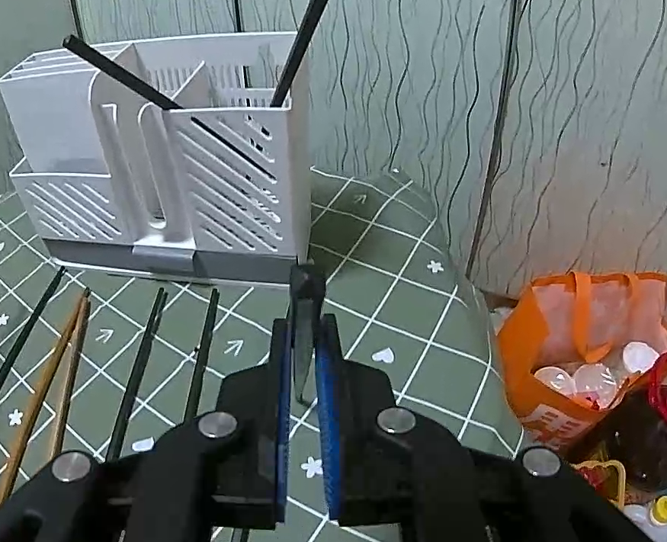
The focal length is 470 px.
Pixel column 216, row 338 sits 34.4 cm from the camera.
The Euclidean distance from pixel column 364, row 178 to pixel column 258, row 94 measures 18.6 cm.
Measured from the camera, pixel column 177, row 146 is 27.8 cm away.
